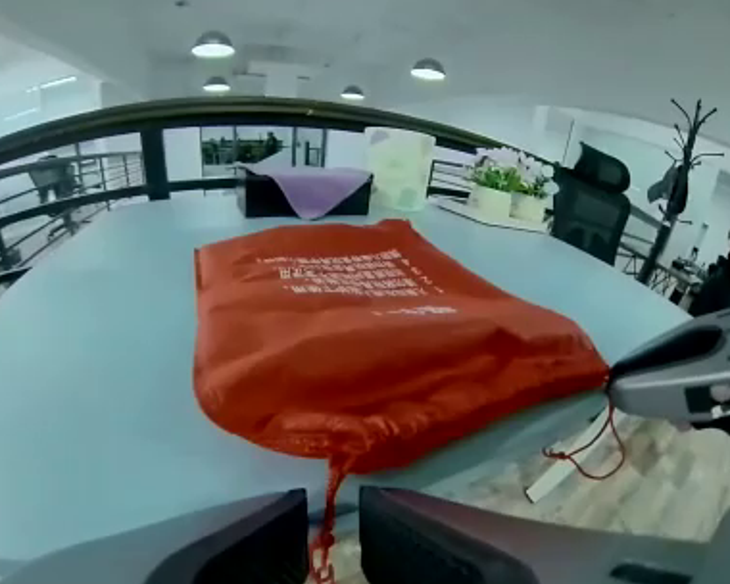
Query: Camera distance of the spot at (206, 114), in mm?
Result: 663
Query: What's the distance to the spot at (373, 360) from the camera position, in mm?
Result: 134
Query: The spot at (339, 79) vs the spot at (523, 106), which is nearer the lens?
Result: spot at (523, 106)
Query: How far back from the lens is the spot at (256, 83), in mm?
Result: 5022
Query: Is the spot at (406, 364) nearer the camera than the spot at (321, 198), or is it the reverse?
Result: spot at (406, 364)
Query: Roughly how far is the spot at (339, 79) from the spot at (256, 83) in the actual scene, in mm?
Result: 1686
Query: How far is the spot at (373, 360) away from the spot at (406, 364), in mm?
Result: 17
